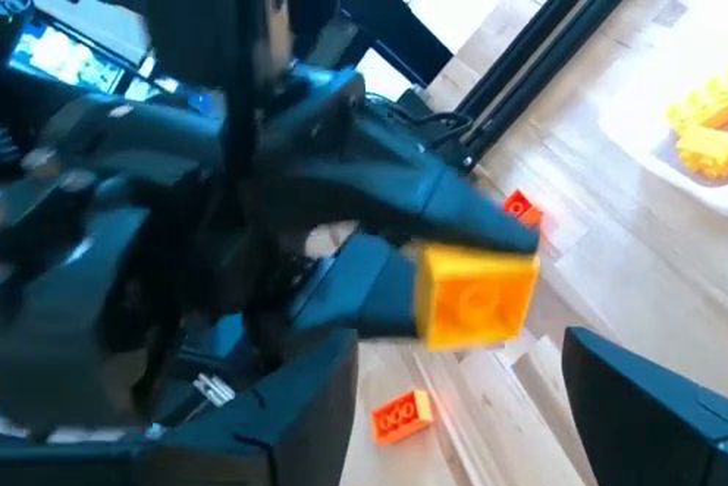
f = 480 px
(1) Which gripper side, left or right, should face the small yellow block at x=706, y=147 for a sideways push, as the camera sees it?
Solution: Right.
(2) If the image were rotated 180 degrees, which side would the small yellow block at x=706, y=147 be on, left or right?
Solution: Left.
